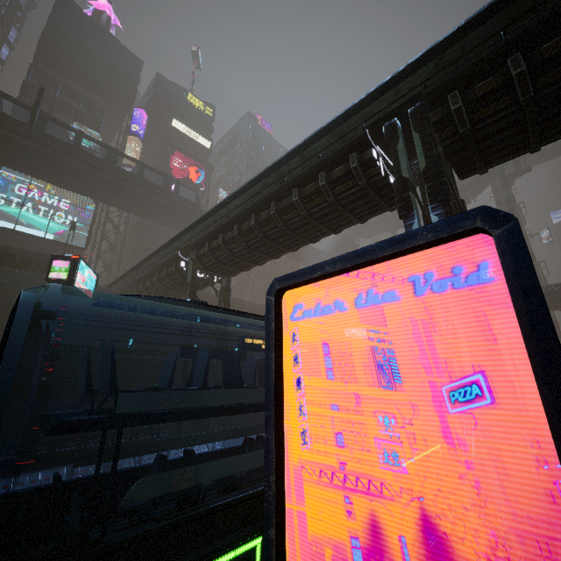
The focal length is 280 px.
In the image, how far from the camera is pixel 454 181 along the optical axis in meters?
10.2

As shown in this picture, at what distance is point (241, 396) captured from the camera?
4734mm

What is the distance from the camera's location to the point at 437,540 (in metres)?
5.58

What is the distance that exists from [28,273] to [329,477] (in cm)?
2665

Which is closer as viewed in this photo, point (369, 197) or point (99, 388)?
point (99, 388)

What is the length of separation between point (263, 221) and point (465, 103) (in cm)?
822

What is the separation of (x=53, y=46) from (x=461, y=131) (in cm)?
5392

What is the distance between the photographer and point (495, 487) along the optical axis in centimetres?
568

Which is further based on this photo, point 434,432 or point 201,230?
point 201,230

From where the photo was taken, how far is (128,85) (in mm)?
44500

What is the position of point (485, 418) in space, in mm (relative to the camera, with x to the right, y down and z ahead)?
(4415, 2978, 6051)

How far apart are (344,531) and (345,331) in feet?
90.3

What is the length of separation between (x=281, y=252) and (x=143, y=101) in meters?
54.6

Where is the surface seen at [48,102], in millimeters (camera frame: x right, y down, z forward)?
(-28361, -21713, 34312)

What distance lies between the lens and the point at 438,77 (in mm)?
8273

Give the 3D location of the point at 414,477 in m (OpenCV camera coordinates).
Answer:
(3.77, 5.54, 7.90)

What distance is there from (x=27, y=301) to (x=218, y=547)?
386 centimetres

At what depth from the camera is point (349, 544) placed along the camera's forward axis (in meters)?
5.03

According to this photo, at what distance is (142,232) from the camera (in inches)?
1587

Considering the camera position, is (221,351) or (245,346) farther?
(221,351)

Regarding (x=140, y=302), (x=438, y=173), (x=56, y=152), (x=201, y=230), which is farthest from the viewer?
(x=56, y=152)

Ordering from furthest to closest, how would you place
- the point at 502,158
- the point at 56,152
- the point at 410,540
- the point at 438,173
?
1. the point at 56,152
2. the point at 502,158
3. the point at 438,173
4. the point at 410,540

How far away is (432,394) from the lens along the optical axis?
22.4 ft
